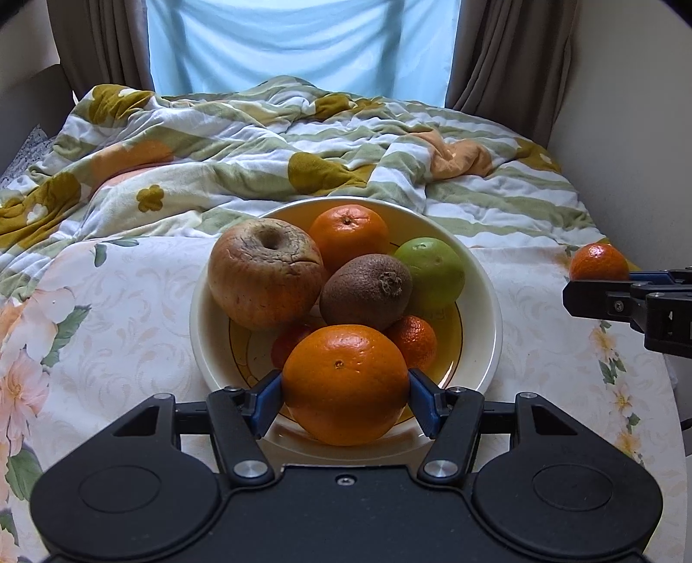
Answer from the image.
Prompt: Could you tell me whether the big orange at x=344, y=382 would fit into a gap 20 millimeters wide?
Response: Nope

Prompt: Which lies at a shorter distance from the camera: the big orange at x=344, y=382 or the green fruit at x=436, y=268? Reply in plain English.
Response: Should be the big orange.

